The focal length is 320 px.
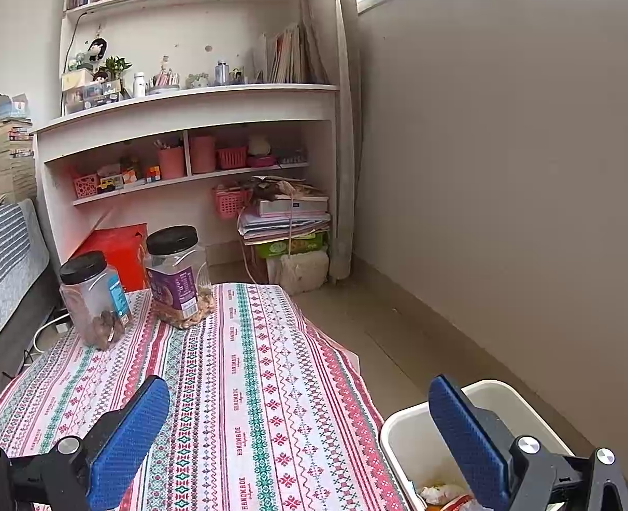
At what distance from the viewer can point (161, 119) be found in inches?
32.39

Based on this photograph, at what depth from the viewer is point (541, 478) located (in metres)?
0.05

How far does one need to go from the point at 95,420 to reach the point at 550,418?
0.88 m

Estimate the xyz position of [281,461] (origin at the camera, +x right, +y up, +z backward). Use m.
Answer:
(-0.035, -0.227, -0.299)

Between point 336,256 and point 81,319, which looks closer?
point 81,319

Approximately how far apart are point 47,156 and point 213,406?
36.38 inches

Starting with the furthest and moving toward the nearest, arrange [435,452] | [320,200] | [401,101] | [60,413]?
[320,200] → [401,101] → [435,452] → [60,413]

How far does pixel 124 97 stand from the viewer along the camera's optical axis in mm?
1008

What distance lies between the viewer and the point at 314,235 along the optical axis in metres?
1.16

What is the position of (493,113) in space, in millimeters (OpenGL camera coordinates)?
(414, 338, -603)

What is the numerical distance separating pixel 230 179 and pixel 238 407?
1141 millimetres

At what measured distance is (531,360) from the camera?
57.9cm

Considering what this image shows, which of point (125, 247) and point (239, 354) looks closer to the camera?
point (239, 354)

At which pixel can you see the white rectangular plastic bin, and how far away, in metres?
[404,443], 0.368 metres

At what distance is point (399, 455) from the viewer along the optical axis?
1.238ft

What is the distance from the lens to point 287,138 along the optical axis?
4.275 feet

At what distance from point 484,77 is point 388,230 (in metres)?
0.61

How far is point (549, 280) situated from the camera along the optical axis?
53.6 centimetres
